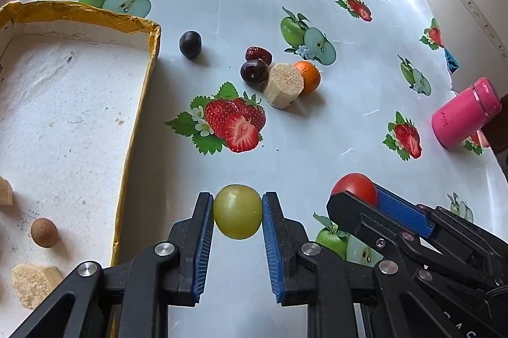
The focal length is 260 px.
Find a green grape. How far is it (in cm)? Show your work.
Position in the image: (236, 207)
Endpoints: (237, 184), (237, 239)
Span in pixels = 239 − 184 = 55 px
Physical span ≈ 2.6 cm
Depth = focal length × physical span / span in pixels = 260 × 2.6 / 55 = 12.3 cm
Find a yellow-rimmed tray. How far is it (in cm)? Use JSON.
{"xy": [41, 100], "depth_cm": 18.3}
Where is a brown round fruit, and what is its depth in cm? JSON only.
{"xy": [43, 229], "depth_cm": 12.9}
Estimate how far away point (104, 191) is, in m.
0.173
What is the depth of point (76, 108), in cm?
19.3
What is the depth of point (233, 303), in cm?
16.6
